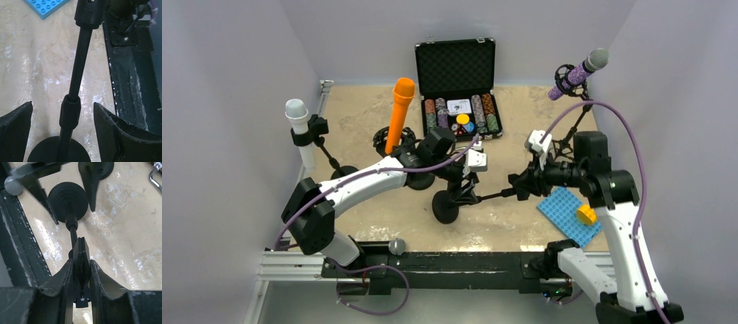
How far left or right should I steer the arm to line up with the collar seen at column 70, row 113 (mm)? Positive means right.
+8
